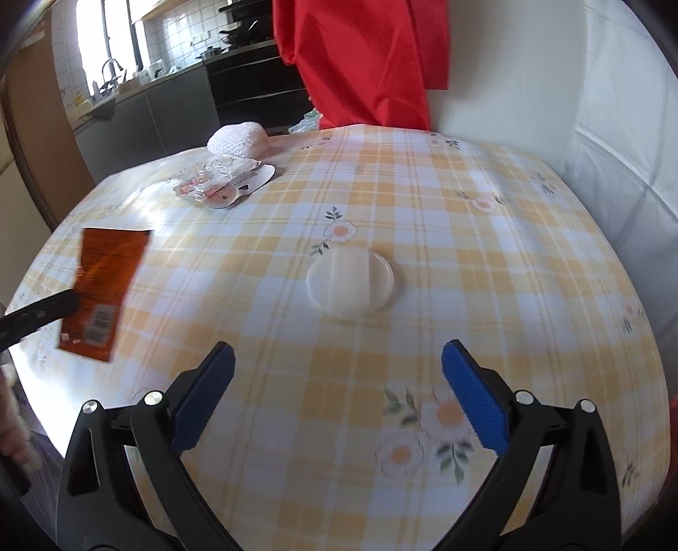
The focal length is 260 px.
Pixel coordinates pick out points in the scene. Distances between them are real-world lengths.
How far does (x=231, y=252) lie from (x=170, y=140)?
2.030 metres

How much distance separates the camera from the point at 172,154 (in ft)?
5.203

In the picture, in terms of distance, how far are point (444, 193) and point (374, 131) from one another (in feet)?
0.655

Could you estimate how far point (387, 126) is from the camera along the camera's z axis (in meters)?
0.397

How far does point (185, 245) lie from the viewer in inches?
9.84

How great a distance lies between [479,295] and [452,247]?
0.176 feet

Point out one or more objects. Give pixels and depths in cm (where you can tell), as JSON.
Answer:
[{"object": "blister pack", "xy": [220, 186], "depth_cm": 30.8}, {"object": "orange wrapper", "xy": [104, 291]}, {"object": "round flat white plastic lid", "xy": [349, 284], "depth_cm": 19.9}, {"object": "foam sleeve", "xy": [237, 137], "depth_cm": 36.0}]

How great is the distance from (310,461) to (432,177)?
31.8 centimetres

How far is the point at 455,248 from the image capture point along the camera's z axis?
216 millimetres

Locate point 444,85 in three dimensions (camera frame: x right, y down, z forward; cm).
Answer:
(16.5, -29.4, 31.0)

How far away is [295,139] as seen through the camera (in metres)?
0.420

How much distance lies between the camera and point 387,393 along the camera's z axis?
143 mm

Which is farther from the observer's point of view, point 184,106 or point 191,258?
point 184,106

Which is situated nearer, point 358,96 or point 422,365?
point 422,365

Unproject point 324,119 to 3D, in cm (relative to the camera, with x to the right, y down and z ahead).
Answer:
(-3.0, -30.4, 45.9)

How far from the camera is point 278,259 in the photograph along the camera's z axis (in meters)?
0.223

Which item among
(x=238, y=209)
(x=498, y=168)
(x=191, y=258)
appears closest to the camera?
(x=191, y=258)

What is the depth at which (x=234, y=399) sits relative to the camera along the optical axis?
14.4cm
